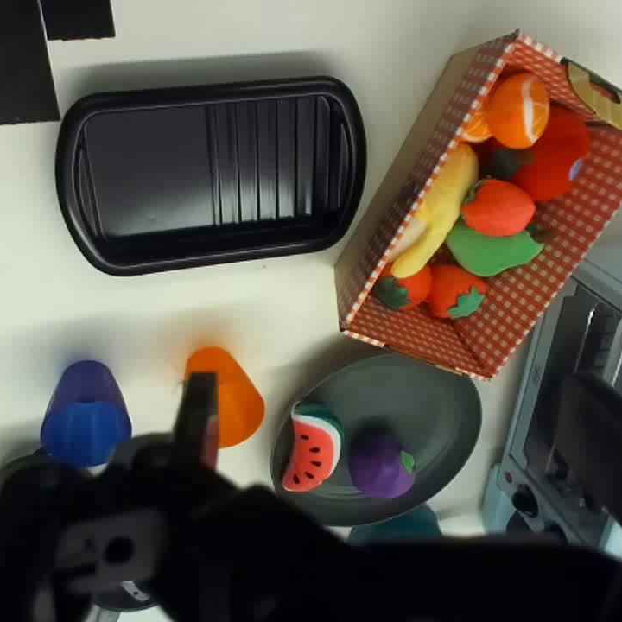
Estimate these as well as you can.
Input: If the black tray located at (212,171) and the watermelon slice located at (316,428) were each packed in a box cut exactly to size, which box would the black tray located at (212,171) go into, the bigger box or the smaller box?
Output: the bigger box
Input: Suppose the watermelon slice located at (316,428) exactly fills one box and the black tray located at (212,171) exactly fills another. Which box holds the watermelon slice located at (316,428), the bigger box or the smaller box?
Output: the smaller box
